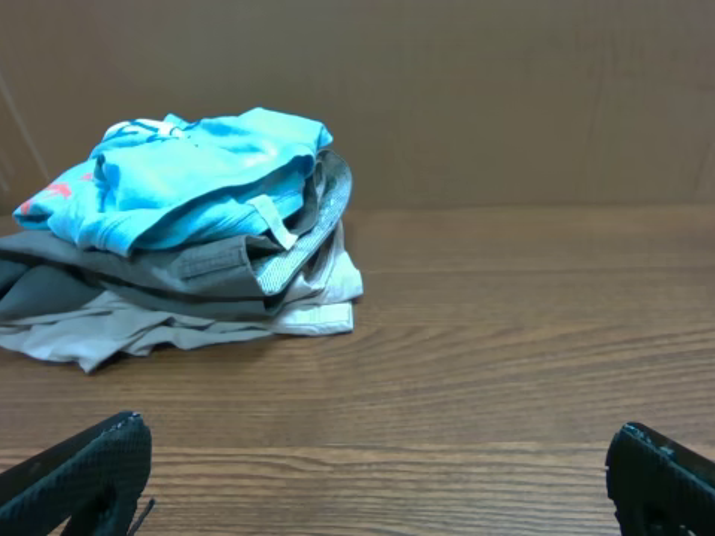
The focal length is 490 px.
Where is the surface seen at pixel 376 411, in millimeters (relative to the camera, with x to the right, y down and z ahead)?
(13, 96, 324)

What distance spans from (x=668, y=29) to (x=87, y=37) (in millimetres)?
614

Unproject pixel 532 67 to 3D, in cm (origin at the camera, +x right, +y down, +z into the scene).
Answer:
(19.2, -21.9, 51.7)

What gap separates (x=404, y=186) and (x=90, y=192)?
1.181 ft

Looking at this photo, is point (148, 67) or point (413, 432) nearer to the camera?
point (413, 432)

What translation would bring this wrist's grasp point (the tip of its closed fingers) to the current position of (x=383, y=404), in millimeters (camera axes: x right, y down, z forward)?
(14, 59, 233)

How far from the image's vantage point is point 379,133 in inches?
22.35

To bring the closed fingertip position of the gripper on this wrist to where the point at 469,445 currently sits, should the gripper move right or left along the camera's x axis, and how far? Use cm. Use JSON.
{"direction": "right", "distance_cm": 6.5}

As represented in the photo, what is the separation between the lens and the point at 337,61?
0.525m

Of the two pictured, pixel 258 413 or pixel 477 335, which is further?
pixel 477 335

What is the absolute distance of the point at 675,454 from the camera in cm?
7.4

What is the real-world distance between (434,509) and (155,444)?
7.02 inches

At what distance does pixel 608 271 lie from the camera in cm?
45.7

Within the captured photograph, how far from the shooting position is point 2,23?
20.58 inches

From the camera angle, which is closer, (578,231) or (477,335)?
(477,335)

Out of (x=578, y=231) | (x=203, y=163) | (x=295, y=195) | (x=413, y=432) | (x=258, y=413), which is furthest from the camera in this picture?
(x=578, y=231)

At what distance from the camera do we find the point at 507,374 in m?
0.345

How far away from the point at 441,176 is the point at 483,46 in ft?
0.501

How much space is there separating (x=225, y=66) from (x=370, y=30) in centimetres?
16.1

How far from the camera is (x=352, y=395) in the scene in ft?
1.107

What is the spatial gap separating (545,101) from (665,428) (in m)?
0.378

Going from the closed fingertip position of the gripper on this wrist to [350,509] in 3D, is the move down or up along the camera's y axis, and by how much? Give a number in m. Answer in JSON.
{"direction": "down", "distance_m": 0.098}

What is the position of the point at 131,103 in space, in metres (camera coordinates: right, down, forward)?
(-0.256, -0.187, 0.563)

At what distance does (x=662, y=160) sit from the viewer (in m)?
0.565

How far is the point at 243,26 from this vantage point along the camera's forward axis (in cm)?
50.9

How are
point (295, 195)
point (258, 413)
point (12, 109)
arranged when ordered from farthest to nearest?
point (12, 109) > point (295, 195) > point (258, 413)

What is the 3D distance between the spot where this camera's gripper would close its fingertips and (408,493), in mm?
199
